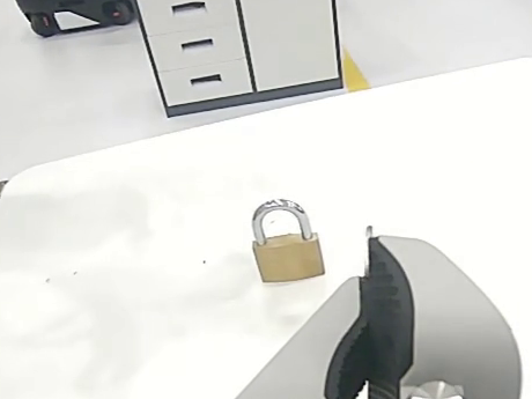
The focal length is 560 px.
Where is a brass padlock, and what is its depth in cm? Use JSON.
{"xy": [285, 257], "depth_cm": 38.0}
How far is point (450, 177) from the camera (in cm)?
46.0
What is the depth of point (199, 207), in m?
0.478
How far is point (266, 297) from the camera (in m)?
0.380
